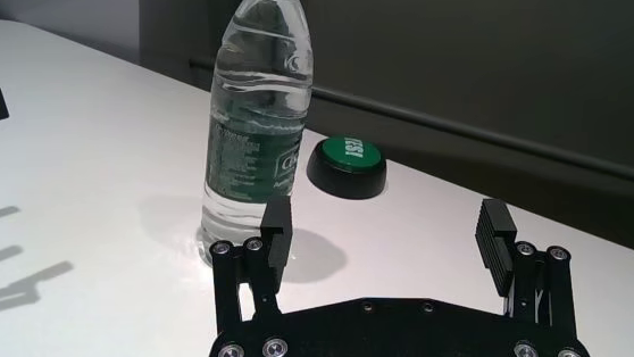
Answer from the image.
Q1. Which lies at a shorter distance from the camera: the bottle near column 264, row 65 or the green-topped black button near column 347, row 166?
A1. The bottle, it seems.

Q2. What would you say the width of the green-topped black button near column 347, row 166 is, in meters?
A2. That'd be about 0.081 m.

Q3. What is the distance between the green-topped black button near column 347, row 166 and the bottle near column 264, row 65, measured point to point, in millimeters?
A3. Somewhere around 201 mm.

